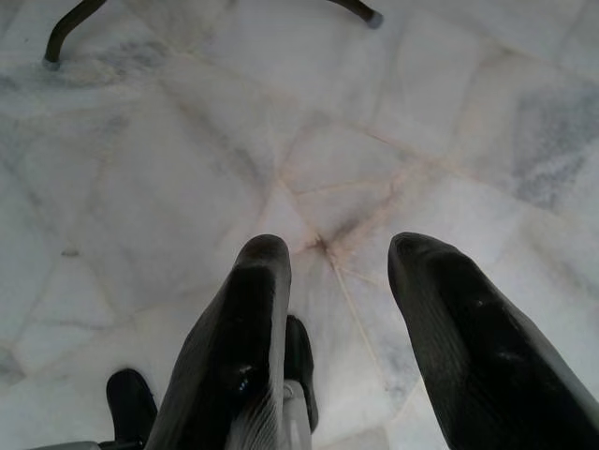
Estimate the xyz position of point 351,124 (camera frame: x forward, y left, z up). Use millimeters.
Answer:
(697, -95, 182)

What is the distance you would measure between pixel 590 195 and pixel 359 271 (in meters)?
0.431

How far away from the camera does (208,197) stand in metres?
0.695

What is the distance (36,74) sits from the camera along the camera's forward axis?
0.786m

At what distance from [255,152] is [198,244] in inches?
7.78

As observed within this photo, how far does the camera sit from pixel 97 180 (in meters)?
0.716

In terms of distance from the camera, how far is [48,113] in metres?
0.763

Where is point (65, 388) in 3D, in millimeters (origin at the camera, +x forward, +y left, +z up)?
(671, 420, -296)

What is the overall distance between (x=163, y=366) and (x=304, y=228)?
13.70 inches

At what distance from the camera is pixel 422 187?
2.217 ft

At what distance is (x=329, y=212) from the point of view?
0.678 m

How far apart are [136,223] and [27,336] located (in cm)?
28.3

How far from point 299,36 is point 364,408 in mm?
698

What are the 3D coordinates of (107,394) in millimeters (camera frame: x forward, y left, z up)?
(660, 339, -301)

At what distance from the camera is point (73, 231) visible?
0.705 m

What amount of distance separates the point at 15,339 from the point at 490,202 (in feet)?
2.944

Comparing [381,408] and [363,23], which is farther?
[363,23]

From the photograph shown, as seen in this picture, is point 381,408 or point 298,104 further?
point 298,104

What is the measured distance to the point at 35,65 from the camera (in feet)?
2.595

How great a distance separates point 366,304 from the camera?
0.654 m
